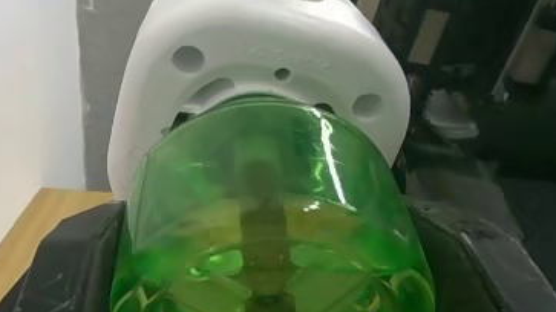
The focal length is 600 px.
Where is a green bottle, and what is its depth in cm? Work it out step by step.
Pixel: (273, 294)
Endpoints: (123, 234), (432, 290)
Span in pixels = √((432 − 123)² + (290 − 234)²) = 314 px
Real span ≈ 4.1 cm
Depth = focal length × real span / span in pixels = 600 × 4.1 / 314 = 7.8 cm
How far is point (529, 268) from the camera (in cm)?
7.1
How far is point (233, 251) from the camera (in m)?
0.074
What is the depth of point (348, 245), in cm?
7.3
